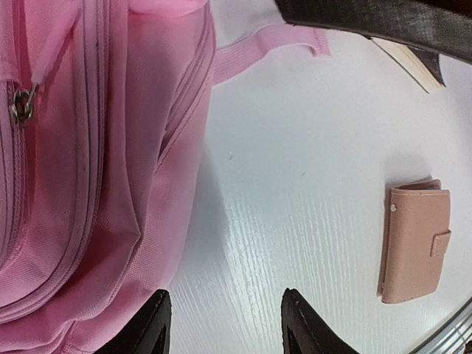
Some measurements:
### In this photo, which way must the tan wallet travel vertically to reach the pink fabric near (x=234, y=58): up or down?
up

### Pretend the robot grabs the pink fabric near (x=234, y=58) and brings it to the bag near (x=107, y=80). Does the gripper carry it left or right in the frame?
left

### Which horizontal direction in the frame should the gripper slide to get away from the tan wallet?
left

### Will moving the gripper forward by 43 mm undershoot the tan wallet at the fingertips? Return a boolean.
true

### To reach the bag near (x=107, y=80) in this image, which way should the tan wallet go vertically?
up

